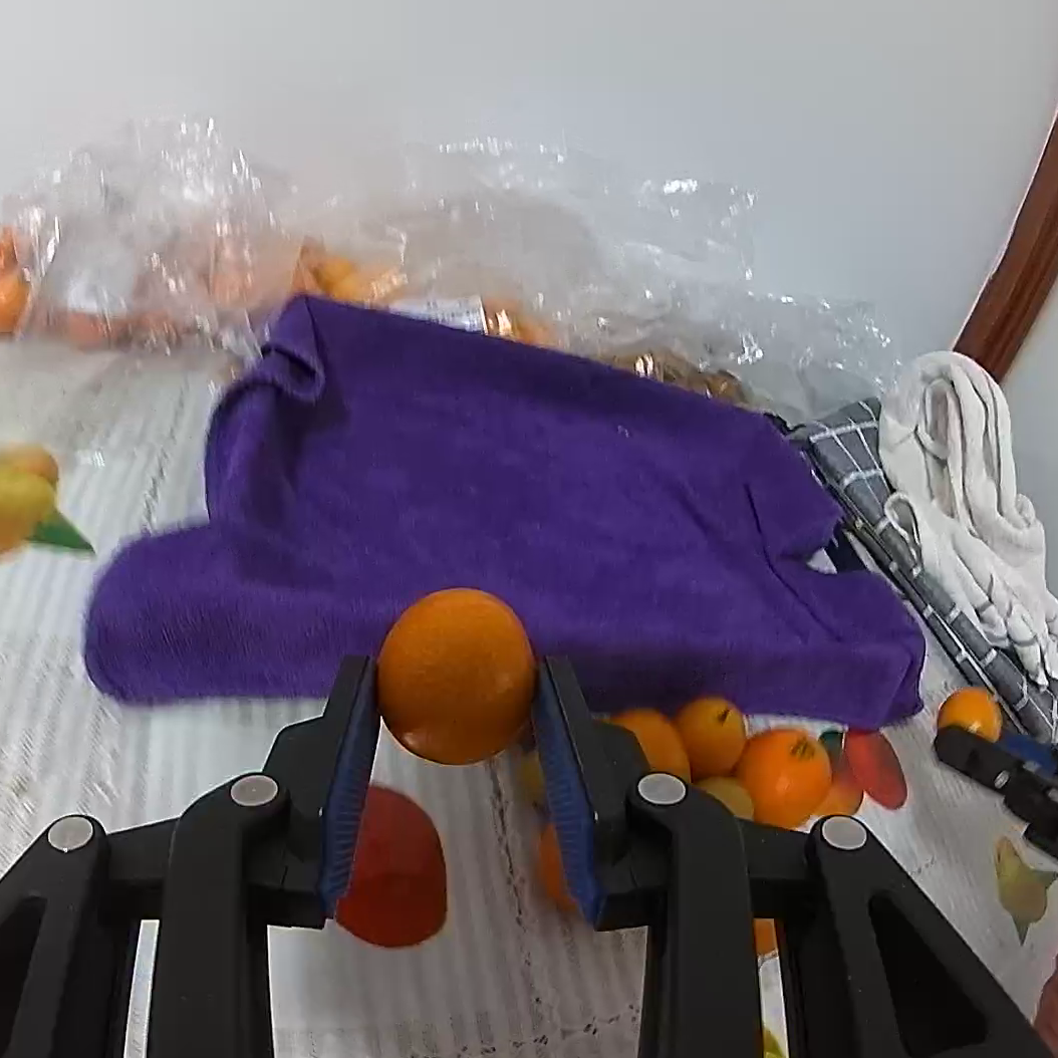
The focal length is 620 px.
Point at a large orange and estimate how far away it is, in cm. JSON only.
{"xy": [456, 669], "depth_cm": 11.5}
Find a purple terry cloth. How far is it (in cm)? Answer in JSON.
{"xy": [389, 460], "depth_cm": 28.4}
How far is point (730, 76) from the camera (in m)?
0.347
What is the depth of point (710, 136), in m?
0.382
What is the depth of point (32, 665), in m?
0.161
